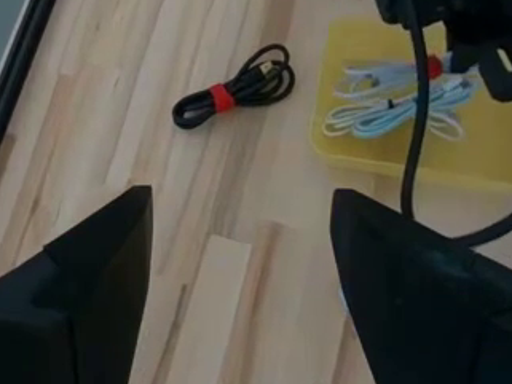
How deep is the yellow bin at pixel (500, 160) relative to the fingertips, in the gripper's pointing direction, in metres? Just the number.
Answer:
0.329
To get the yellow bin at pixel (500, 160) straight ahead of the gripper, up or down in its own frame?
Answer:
down
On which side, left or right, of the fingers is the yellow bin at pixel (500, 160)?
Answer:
right
